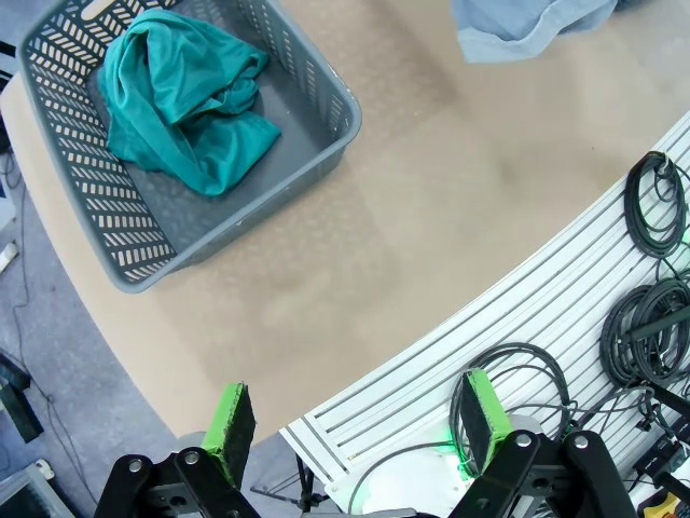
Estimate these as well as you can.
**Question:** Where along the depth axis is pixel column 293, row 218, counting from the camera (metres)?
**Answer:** Roughly 0.385 m.

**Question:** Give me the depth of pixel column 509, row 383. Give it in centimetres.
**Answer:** Roughly 54.2 cm.

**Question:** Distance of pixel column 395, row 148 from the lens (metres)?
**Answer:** Roughly 0.382 m.

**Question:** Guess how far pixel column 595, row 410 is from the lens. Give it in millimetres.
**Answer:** Roughly 543 mm.

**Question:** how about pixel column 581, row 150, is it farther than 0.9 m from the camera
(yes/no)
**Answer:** No.

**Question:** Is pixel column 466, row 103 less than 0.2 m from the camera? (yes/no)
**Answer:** No.

